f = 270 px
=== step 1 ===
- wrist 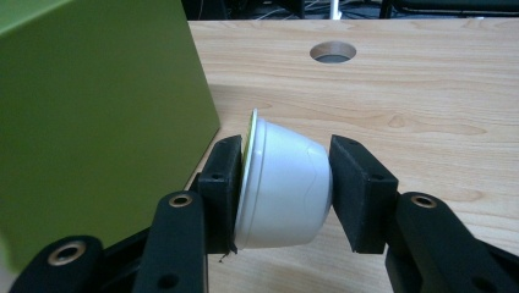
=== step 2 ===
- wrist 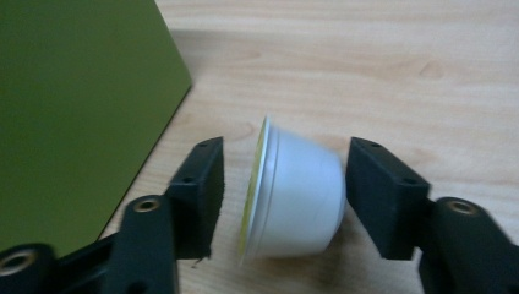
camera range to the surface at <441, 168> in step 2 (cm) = 11.7
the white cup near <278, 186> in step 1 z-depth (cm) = 7.9
